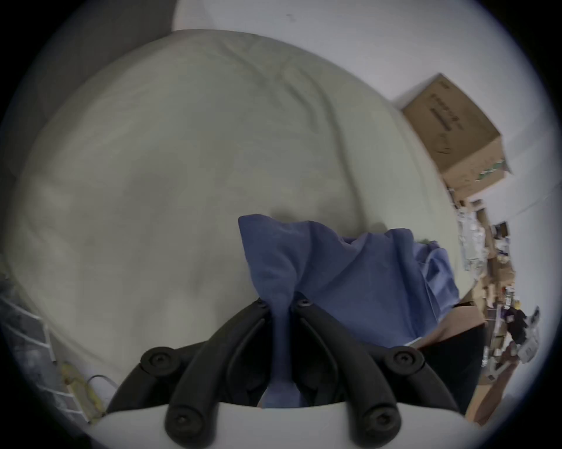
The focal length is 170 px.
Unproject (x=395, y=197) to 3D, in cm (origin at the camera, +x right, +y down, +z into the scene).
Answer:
(21.4, -5.1, 26.3)

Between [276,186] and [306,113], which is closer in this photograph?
[276,186]

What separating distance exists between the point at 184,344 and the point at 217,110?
0.268m

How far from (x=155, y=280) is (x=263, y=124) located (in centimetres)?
21.8

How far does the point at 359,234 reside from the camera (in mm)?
195

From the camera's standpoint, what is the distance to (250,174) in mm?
167

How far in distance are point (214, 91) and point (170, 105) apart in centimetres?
7.4

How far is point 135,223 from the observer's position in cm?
11.2

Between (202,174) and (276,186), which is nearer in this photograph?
(202,174)

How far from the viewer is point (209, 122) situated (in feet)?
0.560

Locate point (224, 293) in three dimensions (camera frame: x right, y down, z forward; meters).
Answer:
(-0.047, 0.056, 0.125)

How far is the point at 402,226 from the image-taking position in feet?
0.798

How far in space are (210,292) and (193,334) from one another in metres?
0.041

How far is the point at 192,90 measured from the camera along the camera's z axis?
0.179m

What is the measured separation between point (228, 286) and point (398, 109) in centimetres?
141.4

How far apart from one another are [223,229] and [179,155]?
96 millimetres

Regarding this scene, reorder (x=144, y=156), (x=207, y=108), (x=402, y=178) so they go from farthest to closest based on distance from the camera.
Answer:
(x=402, y=178) > (x=207, y=108) > (x=144, y=156)

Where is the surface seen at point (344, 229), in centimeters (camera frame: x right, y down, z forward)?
(7.4, 0.5, 18.8)

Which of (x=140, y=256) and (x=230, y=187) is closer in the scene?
(x=140, y=256)

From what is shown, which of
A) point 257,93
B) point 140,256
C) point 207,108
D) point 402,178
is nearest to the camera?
point 140,256

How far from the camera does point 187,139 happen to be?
15.3cm

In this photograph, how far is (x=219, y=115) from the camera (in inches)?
7.05

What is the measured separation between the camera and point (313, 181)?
0.194 meters
